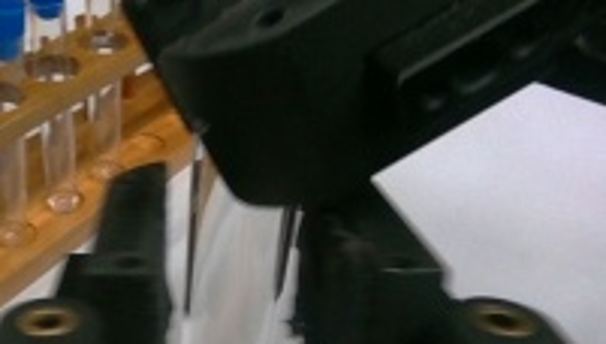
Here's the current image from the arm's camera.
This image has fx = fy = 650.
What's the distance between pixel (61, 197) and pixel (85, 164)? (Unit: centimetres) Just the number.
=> 3.2
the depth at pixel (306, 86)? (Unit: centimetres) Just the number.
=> 6.5
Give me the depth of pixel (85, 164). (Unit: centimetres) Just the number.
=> 31.3
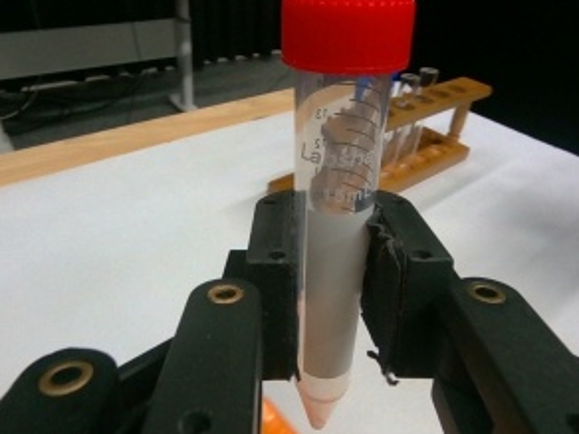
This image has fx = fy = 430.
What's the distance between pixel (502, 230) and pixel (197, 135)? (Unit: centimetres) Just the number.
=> 32.5
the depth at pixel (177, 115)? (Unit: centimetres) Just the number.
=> 55.6
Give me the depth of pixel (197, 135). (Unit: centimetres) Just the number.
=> 47.6
